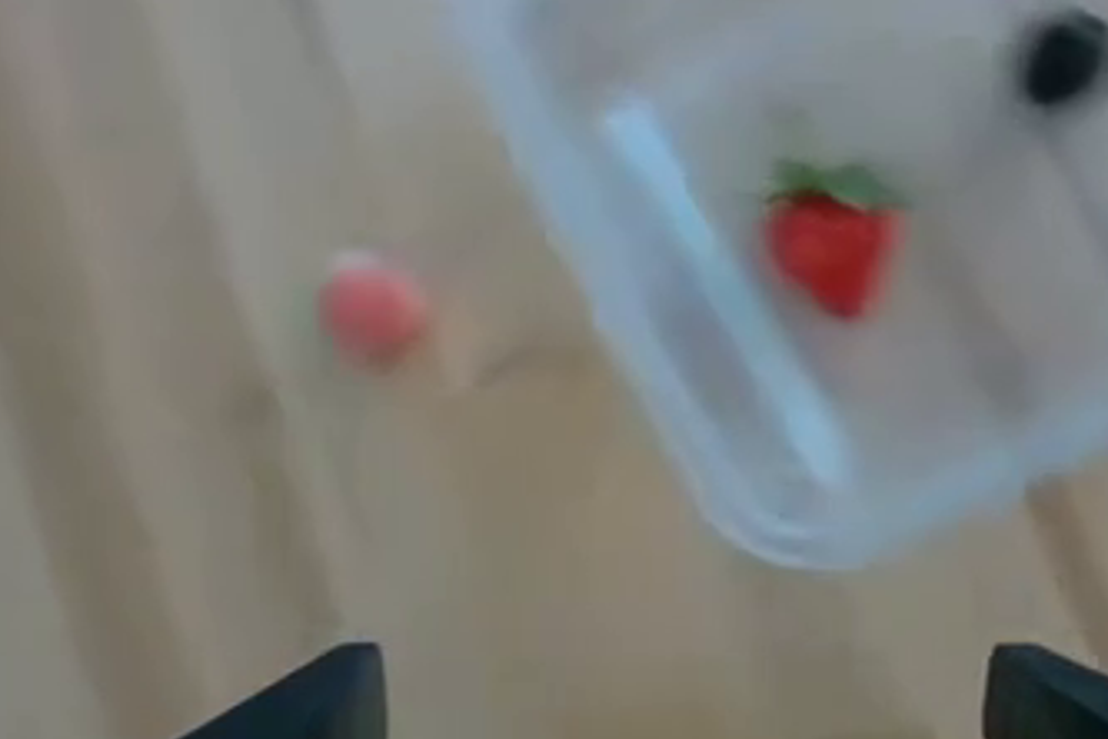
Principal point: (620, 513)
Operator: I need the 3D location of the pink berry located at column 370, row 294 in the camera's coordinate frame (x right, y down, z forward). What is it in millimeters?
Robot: [-63, -56, 281]
